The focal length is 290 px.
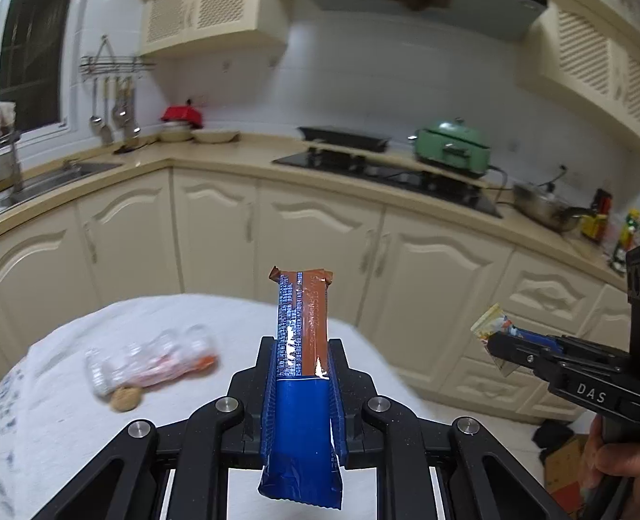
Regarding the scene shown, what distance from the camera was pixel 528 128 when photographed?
1.02 metres

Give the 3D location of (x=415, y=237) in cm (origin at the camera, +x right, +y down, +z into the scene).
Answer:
(27.1, -6.4, 83.6)

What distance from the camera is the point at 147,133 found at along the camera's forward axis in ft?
4.34

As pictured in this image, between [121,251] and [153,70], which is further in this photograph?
[153,70]

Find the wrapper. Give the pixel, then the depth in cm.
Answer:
(301,368), 10.4 cm

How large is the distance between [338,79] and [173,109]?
84.9cm

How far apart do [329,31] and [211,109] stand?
0.73m

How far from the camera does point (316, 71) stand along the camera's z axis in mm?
1200

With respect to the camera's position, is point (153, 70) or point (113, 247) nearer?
point (113, 247)

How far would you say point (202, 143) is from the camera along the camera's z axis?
1297 millimetres

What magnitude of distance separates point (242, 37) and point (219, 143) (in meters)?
0.52

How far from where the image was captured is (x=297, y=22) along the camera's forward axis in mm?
1106

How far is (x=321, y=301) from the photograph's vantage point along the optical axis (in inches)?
5.04

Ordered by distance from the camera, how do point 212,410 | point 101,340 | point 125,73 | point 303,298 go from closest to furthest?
point 212,410 < point 303,298 < point 101,340 < point 125,73

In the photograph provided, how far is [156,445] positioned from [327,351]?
6.8 cm

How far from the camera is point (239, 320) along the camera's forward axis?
0.39 m

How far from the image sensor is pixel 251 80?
1.29 m

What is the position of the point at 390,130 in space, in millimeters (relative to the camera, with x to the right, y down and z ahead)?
(313, -564, 1231)
